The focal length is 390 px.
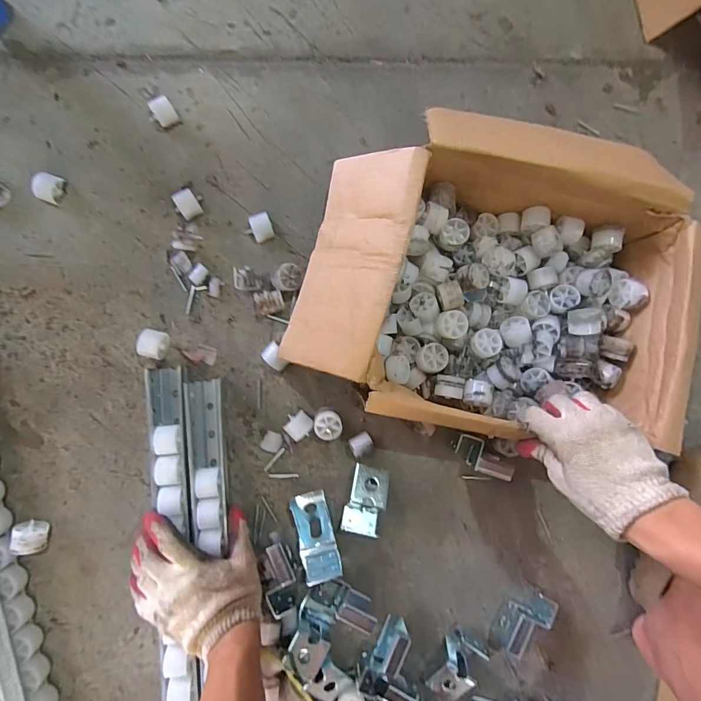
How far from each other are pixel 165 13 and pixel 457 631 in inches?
36.45

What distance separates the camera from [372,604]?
1.660ft

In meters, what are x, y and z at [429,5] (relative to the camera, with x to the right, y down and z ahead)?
(0.119, -0.518, 0.580)

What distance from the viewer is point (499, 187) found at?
47.8 centimetres

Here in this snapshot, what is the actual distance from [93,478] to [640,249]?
0.764 metres

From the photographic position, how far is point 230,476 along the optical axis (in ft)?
1.638

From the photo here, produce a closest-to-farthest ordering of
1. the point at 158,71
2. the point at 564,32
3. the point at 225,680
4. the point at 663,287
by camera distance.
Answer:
the point at 225,680
the point at 663,287
the point at 158,71
the point at 564,32

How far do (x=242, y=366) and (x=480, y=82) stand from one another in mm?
540

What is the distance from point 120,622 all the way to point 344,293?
0.496 m

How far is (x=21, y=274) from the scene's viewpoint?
1.603 feet

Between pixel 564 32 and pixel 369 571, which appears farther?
pixel 564 32

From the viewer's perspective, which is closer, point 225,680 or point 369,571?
point 225,680

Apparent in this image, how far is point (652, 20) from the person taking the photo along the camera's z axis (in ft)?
1.978

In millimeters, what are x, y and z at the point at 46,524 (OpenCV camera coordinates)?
(-374, 214, 475)

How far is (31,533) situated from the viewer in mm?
456

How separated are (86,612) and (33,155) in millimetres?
581

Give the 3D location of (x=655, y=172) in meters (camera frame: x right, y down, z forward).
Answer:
(0.343, -0.200, 0.433)

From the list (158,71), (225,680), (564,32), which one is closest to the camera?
(225,680)

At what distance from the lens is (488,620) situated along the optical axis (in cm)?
52.0

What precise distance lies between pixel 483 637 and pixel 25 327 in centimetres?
71.9

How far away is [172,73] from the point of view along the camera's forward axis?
52.9cm

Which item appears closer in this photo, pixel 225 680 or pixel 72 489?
pixel 225 680

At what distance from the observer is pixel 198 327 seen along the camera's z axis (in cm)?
50.8
